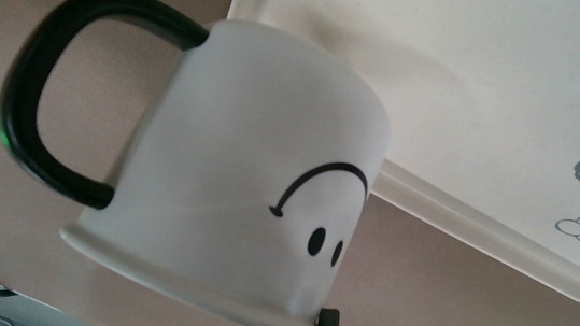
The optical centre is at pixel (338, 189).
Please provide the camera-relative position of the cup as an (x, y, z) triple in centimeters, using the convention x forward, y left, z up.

(11.1, 2.9, -0.4)

